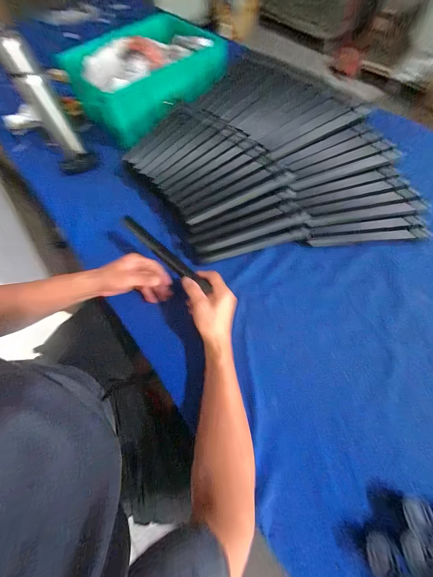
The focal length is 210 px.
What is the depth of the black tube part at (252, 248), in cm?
47.2
